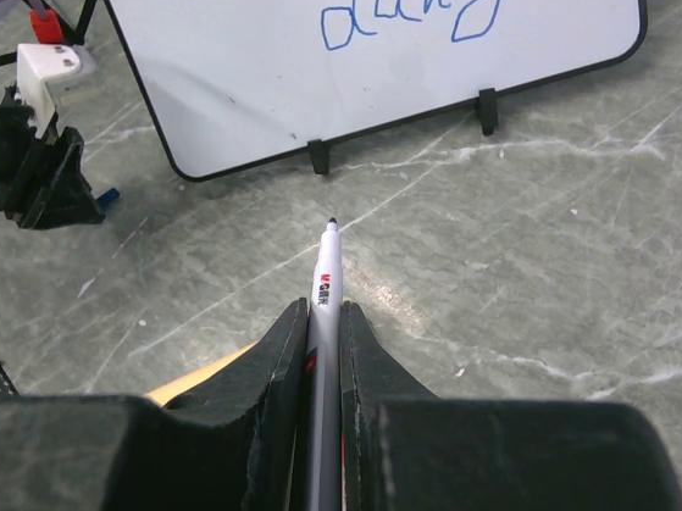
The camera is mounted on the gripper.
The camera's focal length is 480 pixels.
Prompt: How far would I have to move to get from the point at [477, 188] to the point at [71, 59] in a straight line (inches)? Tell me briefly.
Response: Close to 13.2 inches.

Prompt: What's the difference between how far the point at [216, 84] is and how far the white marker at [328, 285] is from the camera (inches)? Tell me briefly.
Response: Approximately 10.8 inches.

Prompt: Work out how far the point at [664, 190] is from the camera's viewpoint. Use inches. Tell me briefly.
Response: Close to 14.0 inches.

